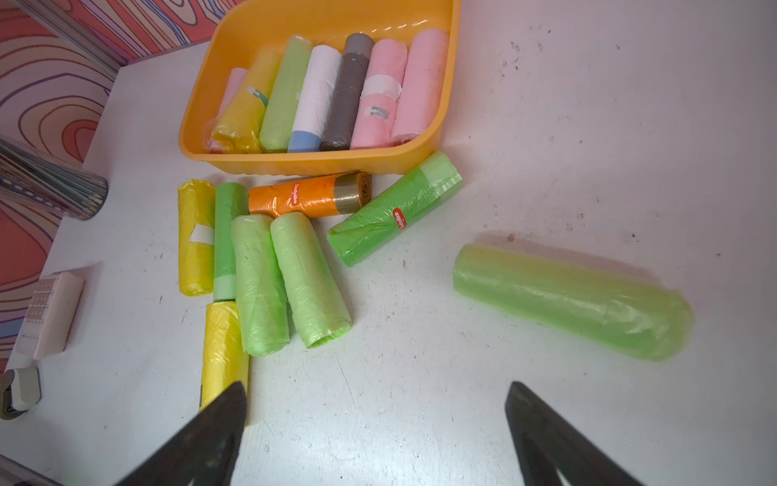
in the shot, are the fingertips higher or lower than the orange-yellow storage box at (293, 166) lower
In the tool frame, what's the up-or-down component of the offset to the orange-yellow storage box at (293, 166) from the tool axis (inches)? up: 0.8 inches
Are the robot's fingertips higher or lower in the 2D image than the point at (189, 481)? higher
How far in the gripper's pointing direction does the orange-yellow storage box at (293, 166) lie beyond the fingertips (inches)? approximately 10.2 inches
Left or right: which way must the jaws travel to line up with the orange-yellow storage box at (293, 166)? left
